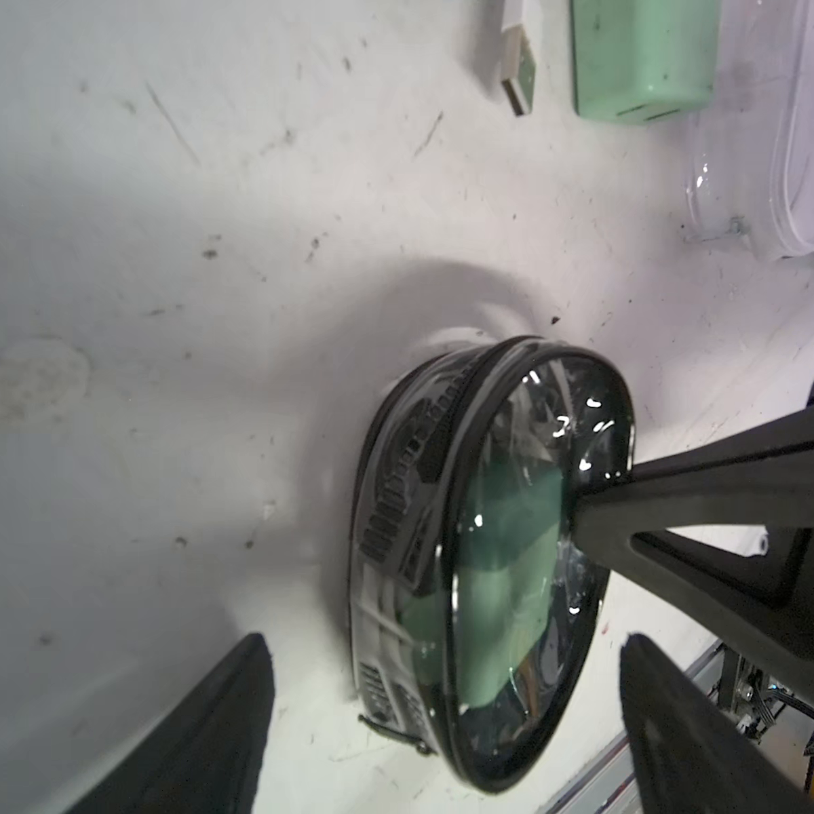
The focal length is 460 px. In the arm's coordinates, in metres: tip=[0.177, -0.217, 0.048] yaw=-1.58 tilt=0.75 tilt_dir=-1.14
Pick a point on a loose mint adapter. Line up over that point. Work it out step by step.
Loose mint adapter: pixel (644, 62)
Where the gripper would land: (453, 660)
Offset right in the picture ≈ 0.068 m
Offset up in the picture ≈ 0.127 m
Picture right, in the arm's axes = (cos(yaw), sin(yaw)) = (cos(-1.58), sin(-1.58)) = (-0.009, -1.000)
Picture up, in the arm's axes = (-sin(yaw), cos(yaw)) = (1.000, -0.009)
Move = offset right × picture right + offset up × picture up = 0.068 × (-0.009, -1.000) + 0.127 × (1.000, -0.009) = (0.126, -0.069) m
New position = tip + move = (0.177, -0.217) + (0.126, -0.069) = (0.303, -0.286) m
Length of the move = √(0.126² + (-0.069)²) = 0.144 m
Already lined up (within 0.02 m)? 0.144 ≥ 0.02, so no
